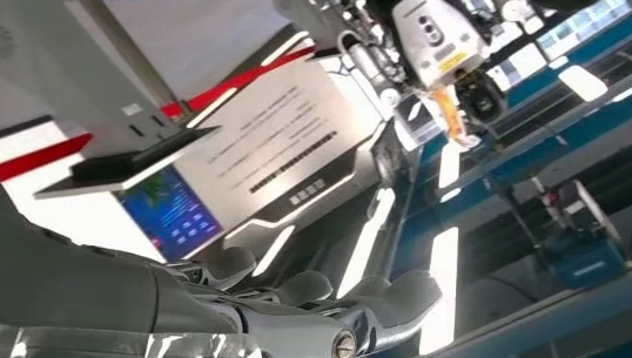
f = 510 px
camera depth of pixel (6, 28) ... 1339 millimetres
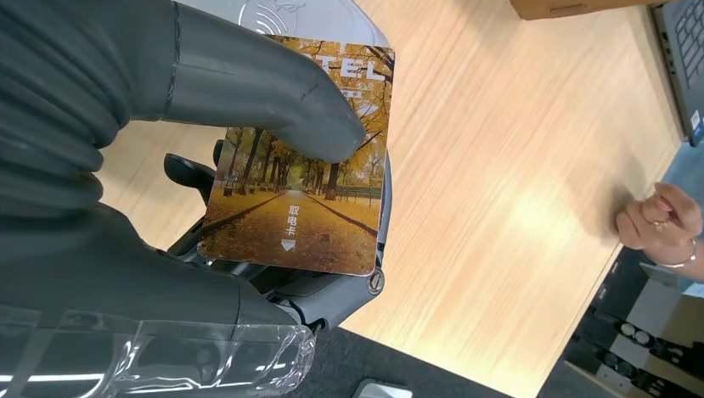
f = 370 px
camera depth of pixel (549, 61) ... 318 millimetres
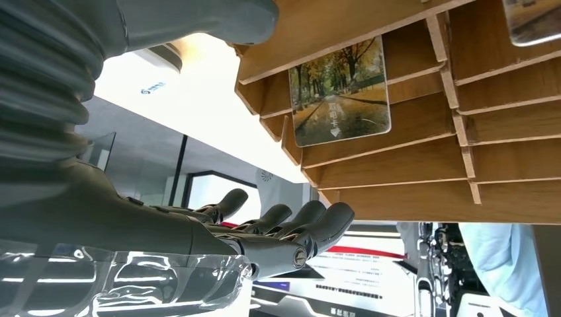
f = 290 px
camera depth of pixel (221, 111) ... 376 millimetres
